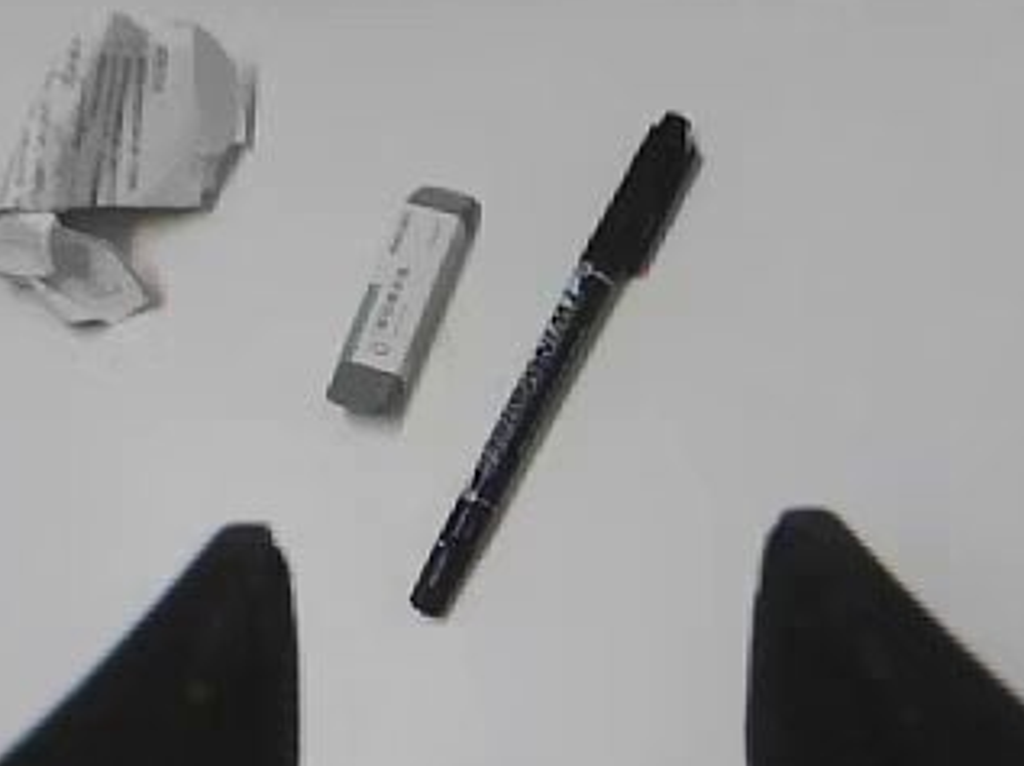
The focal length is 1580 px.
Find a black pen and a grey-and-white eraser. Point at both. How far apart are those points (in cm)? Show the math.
Black pen: at (618, 253), depth ≈ 37.8 cm
Grey-and-white eraser: at (395, 321), depth ≈ 37.6 cm
Difference across the image ≈ 5.5 cm
Depth difference = 37.8 - 37.6 = 0.2 cm
Distance = √(difference across the image² + depth difference²) = √(5.5² + 0.2²) = 5.5 cm
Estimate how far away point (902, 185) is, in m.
0.387
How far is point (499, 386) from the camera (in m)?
0.376
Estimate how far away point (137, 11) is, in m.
0.438
